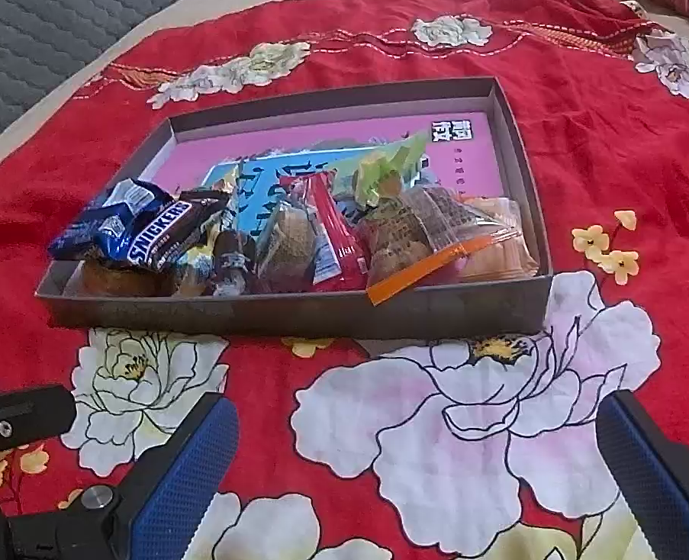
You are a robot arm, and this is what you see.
Prompt: What is the true 3D distance from point (330, 17) to point (290, 146)?
Options: 13 in | 27 in | 55 in | 6 in
Response: 13 in

Prompt: From the camera, how far is point (683, 229)?
Options: 9 in | 14 in
Response: 9 in

Prompt: Under 6.5 in from the camera, point (121, 522)?
Options: No | Yes
Response: Yes

Prompt: I want to know how far point (290, 146) is from the camera.
Options: 7 in | 14 in | 29 in
Response: 14 in

Prompt: depth from camera for point (213, 436)
Options: 9 in | 4 in | 6 in
Response: 4 in

